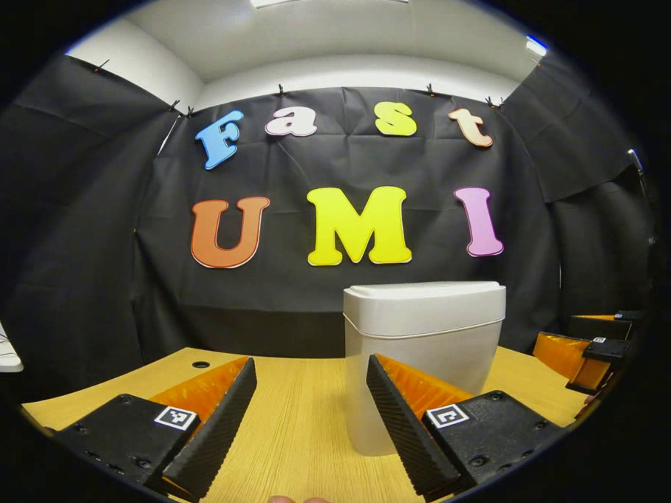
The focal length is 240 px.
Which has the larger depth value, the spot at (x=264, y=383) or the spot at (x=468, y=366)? The spot at (x=264, y=383) is more distant.
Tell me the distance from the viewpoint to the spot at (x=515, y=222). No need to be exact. Estimated at 72 cm.
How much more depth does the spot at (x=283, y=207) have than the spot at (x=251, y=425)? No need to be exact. About 49 cm further away.
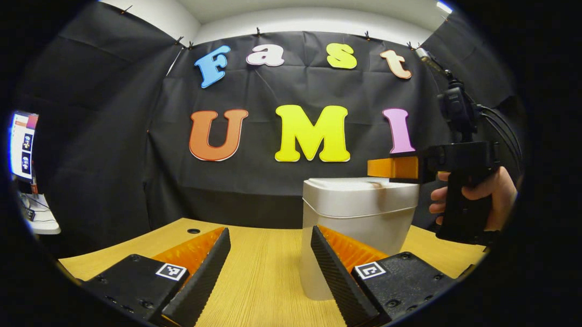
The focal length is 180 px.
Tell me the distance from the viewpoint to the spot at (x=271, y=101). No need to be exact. Estimated at 74 cm.
